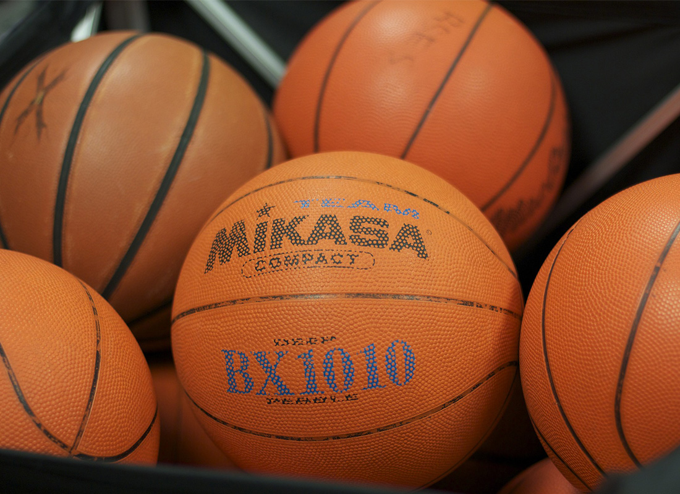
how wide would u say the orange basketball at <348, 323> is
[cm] It measures about 22.9 cm.
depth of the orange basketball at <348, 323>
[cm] 48.5 cm or so.
